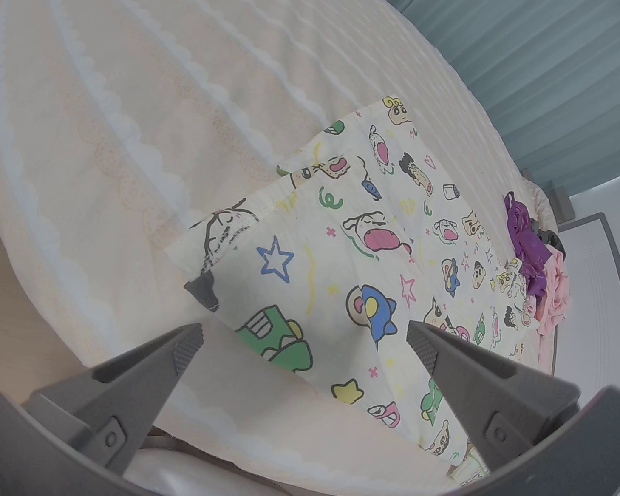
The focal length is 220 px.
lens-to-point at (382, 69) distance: 0.300 meters
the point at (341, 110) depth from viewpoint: 0.212 meters
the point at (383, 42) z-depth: 0.357 meters
